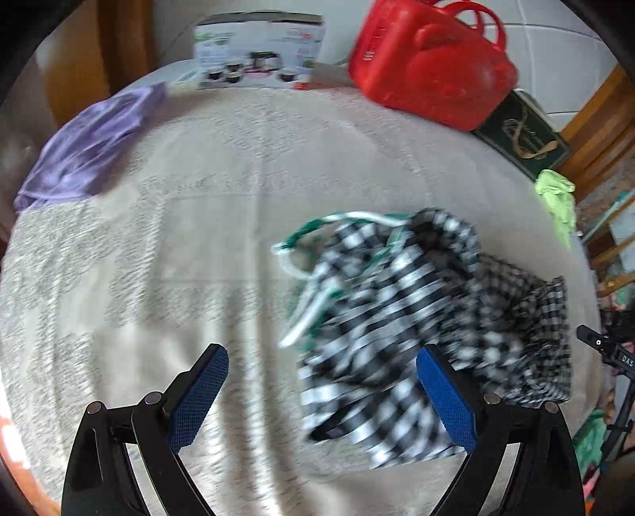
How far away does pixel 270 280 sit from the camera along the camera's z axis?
0.25 metres

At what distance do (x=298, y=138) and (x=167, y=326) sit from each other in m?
0.31

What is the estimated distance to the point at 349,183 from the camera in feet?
1.04

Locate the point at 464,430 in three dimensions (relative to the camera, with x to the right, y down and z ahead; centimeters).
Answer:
(4.7, 5.2, 5.8)

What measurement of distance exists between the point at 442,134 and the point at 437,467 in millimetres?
606

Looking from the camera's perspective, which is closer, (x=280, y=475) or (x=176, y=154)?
(x=280, y=475)

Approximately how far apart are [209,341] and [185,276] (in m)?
0.07

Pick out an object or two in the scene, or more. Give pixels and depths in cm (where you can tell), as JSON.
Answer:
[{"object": "green-and-white cord", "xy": [303, 232]}, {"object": "printed box", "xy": [258, 52]}, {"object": "purple cloth", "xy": [87, 146]}, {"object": "pale cloth-covered table", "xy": [198, 237], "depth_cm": 24.6}]

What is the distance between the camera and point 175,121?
0.979ft

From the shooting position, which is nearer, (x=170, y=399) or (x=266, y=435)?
(x=170, y=399)

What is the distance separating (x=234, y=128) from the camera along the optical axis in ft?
1.03

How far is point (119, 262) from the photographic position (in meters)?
0.21

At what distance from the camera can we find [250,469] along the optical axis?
16.0 centimetres

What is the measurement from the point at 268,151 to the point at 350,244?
186 millimetres

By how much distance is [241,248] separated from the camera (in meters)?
0.25

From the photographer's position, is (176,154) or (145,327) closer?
(145,327)

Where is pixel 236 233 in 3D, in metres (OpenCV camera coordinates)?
(-0.093, -0.043, 0.258)

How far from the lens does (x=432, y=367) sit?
94 mm
